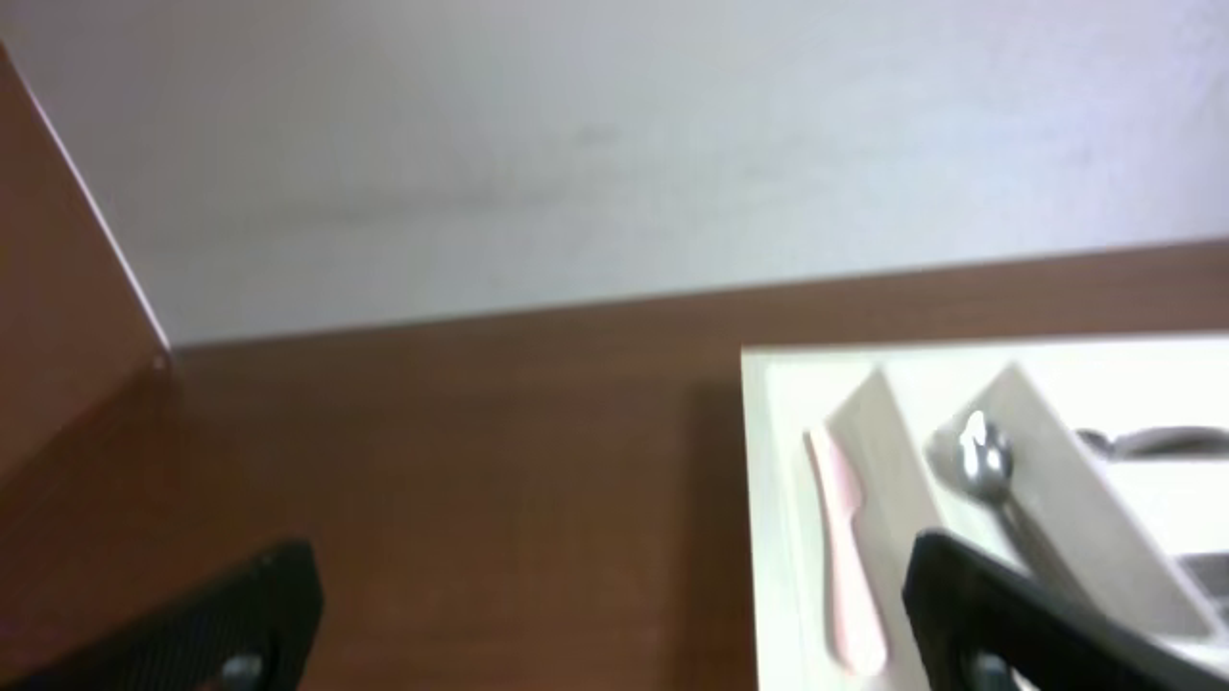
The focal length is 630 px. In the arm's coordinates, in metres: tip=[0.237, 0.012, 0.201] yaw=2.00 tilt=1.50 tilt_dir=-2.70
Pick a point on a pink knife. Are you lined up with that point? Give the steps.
Pink knife: pixel (838, 544)
Where the gripper would land if it went straight down: below the image
Gap right in the image ≈ 0.100 m
Gap up in the image ≈ 0.178 m
Image right, in the arm's axes = (cos(yaw), sin(yaw)) = (cos(2.00), sin(2.00)) = (-0.416, 0.909)
Image up, in the arm's axes = (-sin(yaw), cos(yaw)) = (-0.909, -0.416)
Move = gap right · image right + gap up · image up = 0.100 · (-0.416, 0.909) + 0.178 · (-0.909, -0.416) = (-0.203, 0.017) m
Target = tip + move = (0.237, 0.012) + (-0.203, 0.017) = (0.034, 0.029) m
Distance to move = √((-0.203)² + 0.017²) = 0.204 m
Lined up (within 0.02 m)? 0.204 ≥ 0.02, so no
